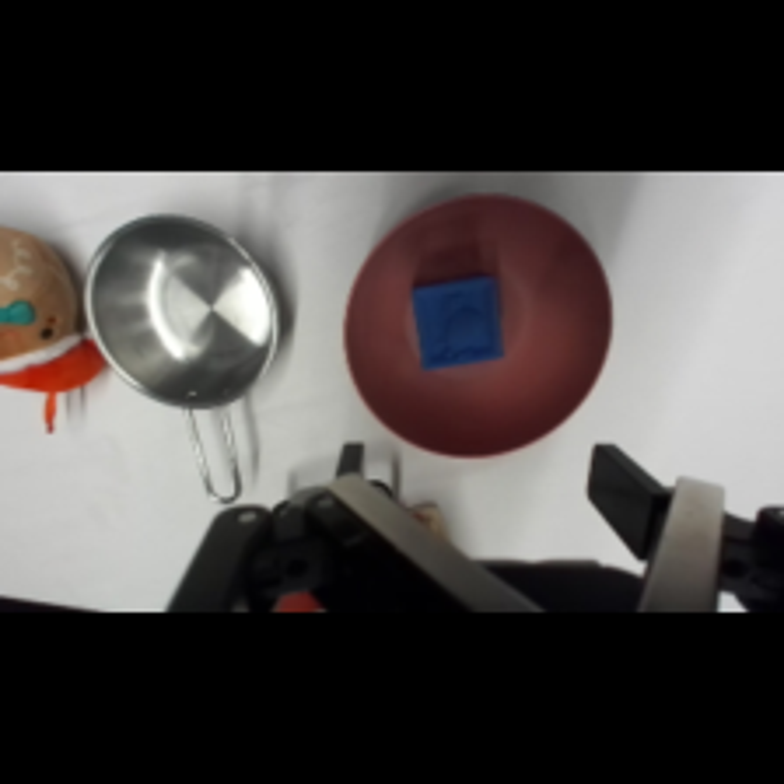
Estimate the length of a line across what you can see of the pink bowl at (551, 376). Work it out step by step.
Physical span ≈ 17.3 cm
Edge pixels: (382, 420), (572, 230)
Span in pixels = √((572 − 382)² + (420 − 230)²) = 269 px
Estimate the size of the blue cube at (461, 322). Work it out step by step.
Physical span ≈ 5.6 cm
Edge pixels: (419, 329), (499, 316)
Span in pixels = √((499 − 419)² + (329 − 316)²) = 81 px
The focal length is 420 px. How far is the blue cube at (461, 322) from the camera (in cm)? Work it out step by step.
Depth = focal length × physical span ÷ span in pixels = 420 × 5.6 ÷ 81 = 29.0 cm
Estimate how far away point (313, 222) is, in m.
0.311
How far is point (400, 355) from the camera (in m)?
0.330
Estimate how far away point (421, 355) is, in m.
0.304
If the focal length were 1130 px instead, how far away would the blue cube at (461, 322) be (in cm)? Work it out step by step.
Depth = focal length × physical span ÷ span in pixels = 1130 × 5.6 ÷ 81 = 78.1 cm
